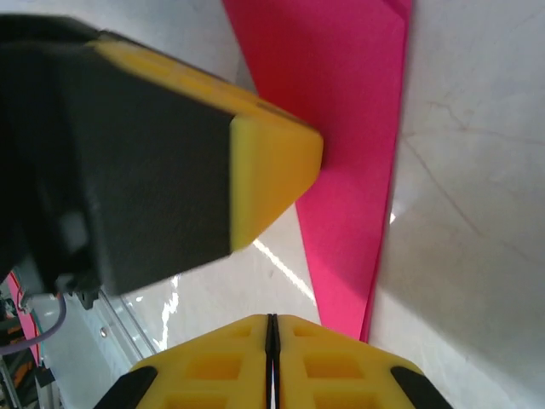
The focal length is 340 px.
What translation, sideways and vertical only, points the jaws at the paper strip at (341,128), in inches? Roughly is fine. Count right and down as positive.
(+1, -2)

